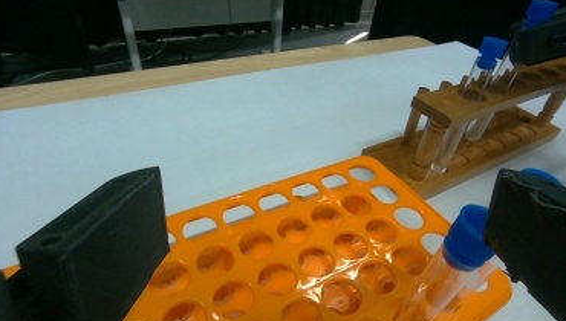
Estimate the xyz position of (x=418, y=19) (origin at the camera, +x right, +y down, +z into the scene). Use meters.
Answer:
(0.566, -0.591, 1.378)

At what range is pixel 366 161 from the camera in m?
0.24

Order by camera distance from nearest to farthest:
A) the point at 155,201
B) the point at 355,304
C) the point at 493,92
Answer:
the point at 155,201
the point at 355,304
the point at 493,92

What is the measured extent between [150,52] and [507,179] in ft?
7.15

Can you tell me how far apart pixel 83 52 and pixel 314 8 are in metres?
1.61

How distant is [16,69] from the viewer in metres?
1.71

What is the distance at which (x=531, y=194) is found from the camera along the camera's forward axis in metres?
0.07

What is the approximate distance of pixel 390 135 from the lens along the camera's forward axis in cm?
35.3

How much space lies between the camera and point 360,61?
0.51 m

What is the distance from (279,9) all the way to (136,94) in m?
1.58

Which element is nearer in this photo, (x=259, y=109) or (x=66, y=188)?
(x=66, y=188)

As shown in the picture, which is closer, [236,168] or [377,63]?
[236,168]

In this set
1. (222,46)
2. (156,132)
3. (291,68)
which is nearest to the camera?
(156,132)

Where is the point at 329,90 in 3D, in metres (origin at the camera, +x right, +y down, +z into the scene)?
(0.059, -0.088, 0.422)

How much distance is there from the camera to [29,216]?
0.24 meters

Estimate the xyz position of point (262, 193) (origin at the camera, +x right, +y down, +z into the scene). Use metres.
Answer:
(-0.012, 0.020, 0.202)

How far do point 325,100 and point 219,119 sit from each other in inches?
5.21

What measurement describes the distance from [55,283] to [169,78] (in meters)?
0.44

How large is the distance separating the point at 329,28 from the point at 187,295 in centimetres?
278.1

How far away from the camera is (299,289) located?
15.4 centimetres

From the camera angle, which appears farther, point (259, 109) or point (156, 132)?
point (259, 109)

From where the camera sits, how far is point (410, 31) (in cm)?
143.8

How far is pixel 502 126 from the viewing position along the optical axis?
357mm
